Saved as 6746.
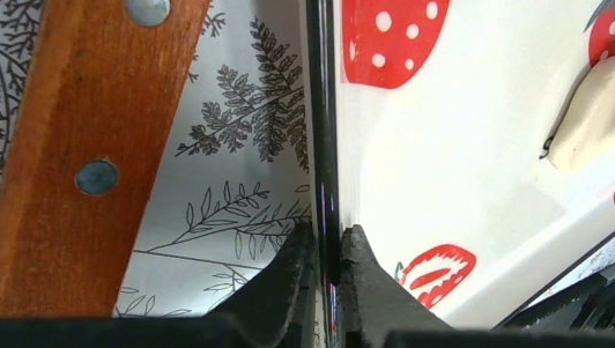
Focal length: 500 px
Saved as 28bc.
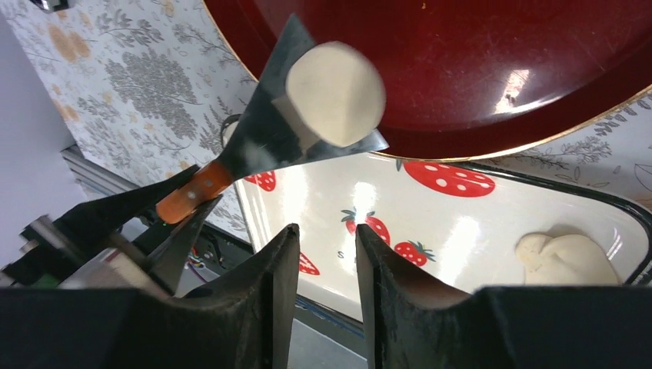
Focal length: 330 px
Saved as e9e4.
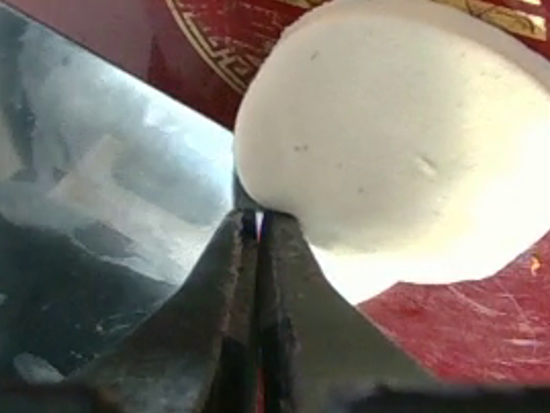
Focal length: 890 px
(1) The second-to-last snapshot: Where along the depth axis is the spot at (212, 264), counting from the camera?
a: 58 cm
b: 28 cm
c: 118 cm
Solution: a
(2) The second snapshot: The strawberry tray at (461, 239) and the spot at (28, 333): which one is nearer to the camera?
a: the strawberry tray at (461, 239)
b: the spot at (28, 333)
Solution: b
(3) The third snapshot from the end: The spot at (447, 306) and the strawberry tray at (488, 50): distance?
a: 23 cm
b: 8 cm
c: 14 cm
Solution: c
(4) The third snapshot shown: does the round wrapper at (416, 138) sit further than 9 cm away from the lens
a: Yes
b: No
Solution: a
